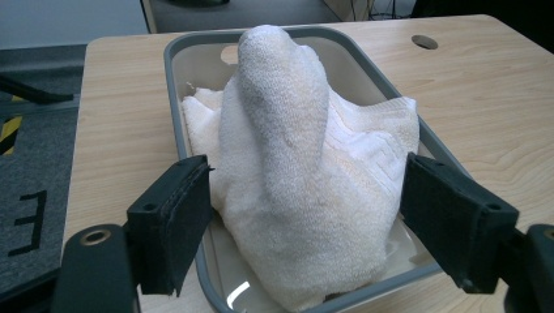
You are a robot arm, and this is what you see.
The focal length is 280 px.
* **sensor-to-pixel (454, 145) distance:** 35.2 centimetres.
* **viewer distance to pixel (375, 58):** 45.8 centimetres.
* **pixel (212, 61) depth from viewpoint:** 30.3 centimetres.
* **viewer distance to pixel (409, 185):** 9.6 centimetres.
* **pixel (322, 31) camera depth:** 31.6 centimetres.
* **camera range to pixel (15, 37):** 114.6 centimetres.
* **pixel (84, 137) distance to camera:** 29.8 centimetres.
